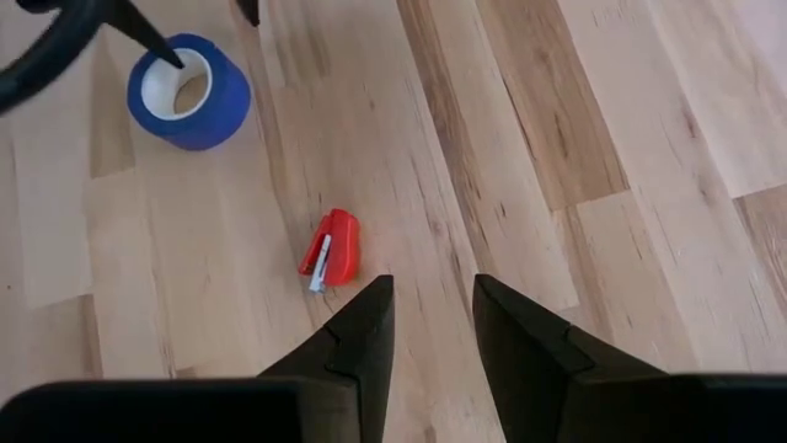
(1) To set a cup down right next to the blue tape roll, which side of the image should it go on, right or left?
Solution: left
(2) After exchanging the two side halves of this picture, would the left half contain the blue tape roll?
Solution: no
